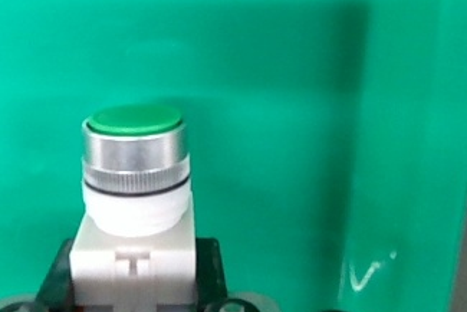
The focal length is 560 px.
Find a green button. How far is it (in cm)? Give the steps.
Location: (125, 121)
Opposite edges: (88, 124), (181, 117)
Size in pixels = √((181 − 88)² + (124 − 117)²) = 93 px
Physical size ≈ 2.4 cm
Depth = focal length × physical size ÷ size in pixels = 560 × 2.4 ÷ 93 = 14.5 cm
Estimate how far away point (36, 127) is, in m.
0.187
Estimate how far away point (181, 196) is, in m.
0.145
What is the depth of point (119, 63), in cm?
17.9
